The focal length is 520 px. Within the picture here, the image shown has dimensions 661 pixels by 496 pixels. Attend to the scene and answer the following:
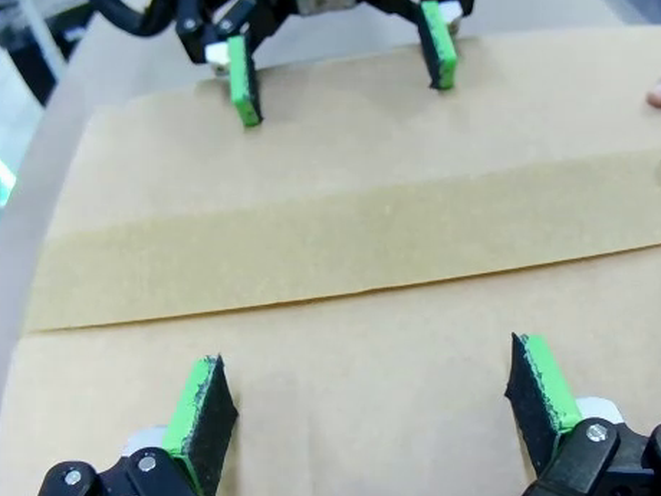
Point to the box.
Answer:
(338, 75)

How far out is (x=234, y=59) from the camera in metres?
0.251

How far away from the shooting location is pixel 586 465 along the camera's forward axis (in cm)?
8.6

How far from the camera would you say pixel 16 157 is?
58.9cm

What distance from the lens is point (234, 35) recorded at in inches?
9.88

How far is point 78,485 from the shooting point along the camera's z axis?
0.091 meters
